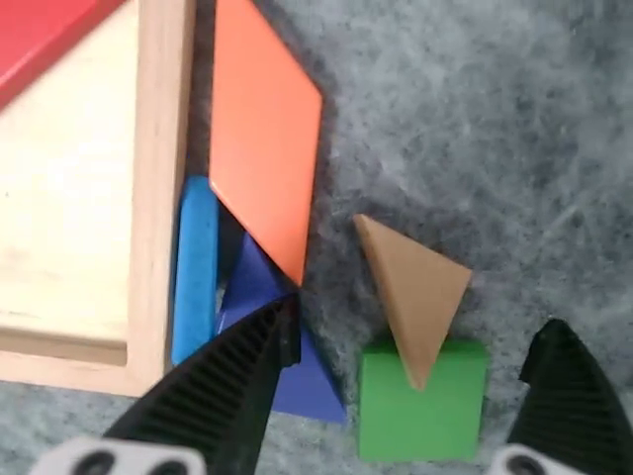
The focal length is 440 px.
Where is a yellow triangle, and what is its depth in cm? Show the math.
Pixel: (420, 284)
Edges: (383, 304), (470, 274)
Size in pixels = √((470 - 383)² + (304 - 274)²) = 92 px
Physical size ≈ 2.4 cm
Distance from the camera = focal length · physical size / size in pixels = 440 · 2.4 / 92 = 11.5 cm
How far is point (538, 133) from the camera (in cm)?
11.2
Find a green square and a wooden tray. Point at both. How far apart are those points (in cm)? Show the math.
Green square: at (409, 425), depth ≈ 12.8 cm
Wooden tray: at (93, 136), depth ≈ 11.0 cm
Difference across the image ≈ 11.3 cm
Depth difference = 12.8 - 11.0 = 1.8 cm
Straight-line distance = √(difference across the image² + depth difference²) = √(11.3² + 1.8²) = 11.4 cm
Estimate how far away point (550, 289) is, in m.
0.125
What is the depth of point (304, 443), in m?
0.140
